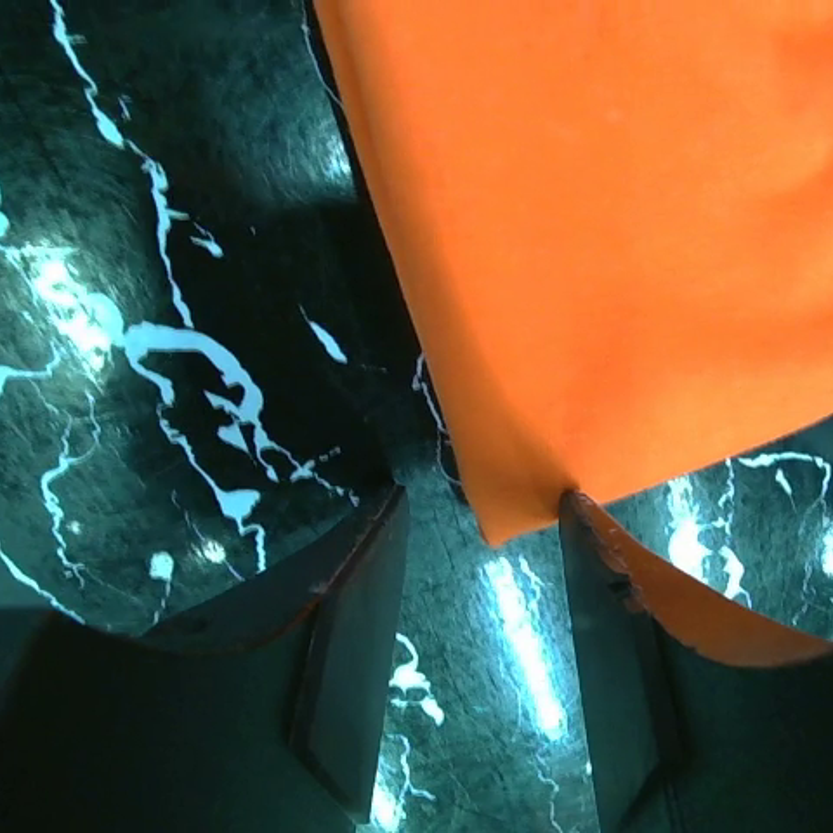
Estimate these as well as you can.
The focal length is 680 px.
(1) In this wrist-cam shot, is the cloth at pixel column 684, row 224 on the left or the right side of the fingers?
Solution: right
(2) The cloth: still ahead of the fingertips after they advance 2 in in the direction they face?
Solution: no
